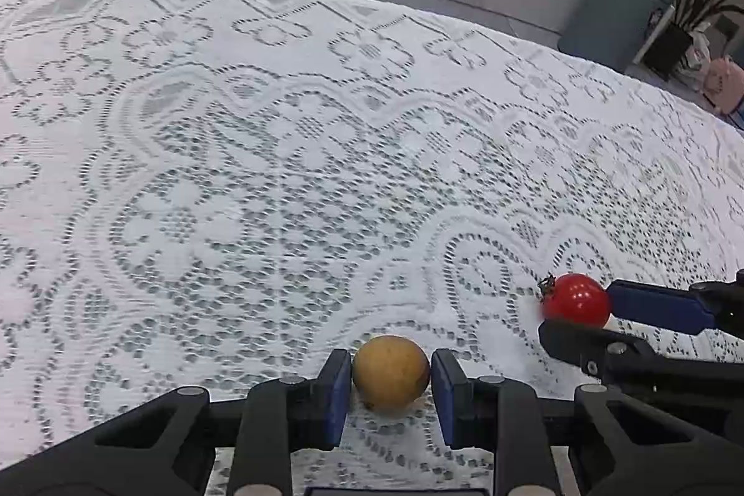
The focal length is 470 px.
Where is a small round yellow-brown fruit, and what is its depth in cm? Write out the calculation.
Pixel: (391, 373)
Opposite edges: (391, 335), (391, 414)
Apparent size = 414 − 335 = 79 px
Actual size ≈ 2.7 cm
Depth = focal length × actual size / apparent size = 470 × 2.7 / 79 = 16.1 cm
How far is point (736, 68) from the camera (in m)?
1.559
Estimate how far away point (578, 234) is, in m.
0.262
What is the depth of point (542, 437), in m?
0.077
